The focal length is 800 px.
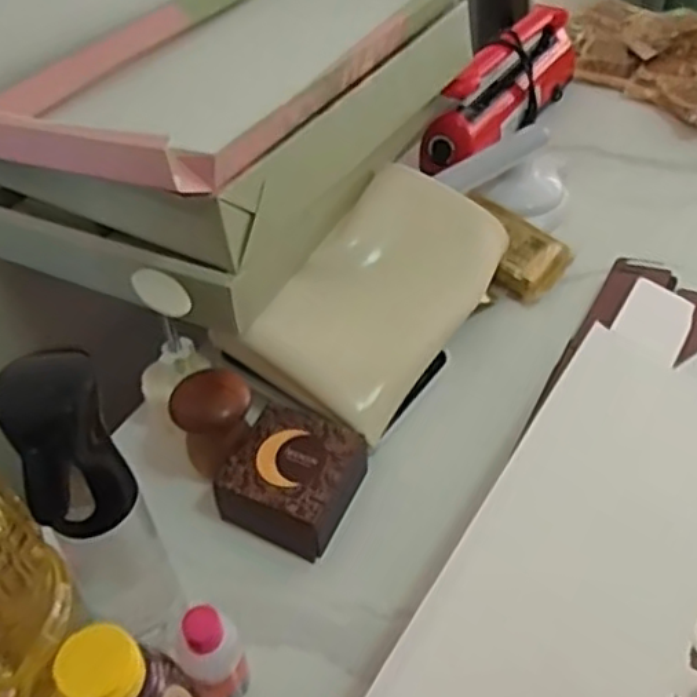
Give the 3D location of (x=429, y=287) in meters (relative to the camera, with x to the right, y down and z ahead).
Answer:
(0.069, -0.054, 0.686)

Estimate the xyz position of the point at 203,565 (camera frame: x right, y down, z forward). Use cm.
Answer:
(-10.4, 15.3, 58.8)

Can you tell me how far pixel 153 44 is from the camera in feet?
2.72

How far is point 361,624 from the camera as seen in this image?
1.878 ft

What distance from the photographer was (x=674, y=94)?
3.264 feet

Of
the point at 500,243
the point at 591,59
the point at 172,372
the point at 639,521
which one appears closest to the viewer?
the point at 639,521

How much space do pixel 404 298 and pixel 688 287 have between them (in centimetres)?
28.4

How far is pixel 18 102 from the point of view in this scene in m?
0.74

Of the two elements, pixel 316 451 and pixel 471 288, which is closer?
pixel 316 451

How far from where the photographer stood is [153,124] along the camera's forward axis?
0.86 metres

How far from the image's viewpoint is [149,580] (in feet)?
1.76

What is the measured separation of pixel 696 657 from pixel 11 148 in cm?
58.7

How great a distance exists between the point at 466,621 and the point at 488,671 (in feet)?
0.10

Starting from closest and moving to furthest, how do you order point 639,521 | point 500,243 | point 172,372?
point 639,521
point 172,372
point 500,243

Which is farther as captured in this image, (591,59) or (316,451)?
(591,59)

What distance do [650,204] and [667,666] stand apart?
0.51 metres

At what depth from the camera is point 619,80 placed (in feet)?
3.41

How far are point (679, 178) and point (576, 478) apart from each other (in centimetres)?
47.7

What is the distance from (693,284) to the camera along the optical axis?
76.0 centimetres

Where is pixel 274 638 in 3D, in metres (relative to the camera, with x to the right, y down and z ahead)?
(-0.050, 0.195, 0.565)

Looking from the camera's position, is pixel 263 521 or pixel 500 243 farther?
pixel 500 243

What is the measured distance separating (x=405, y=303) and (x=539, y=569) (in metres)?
0.24

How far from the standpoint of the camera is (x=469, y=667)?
0.50 metres
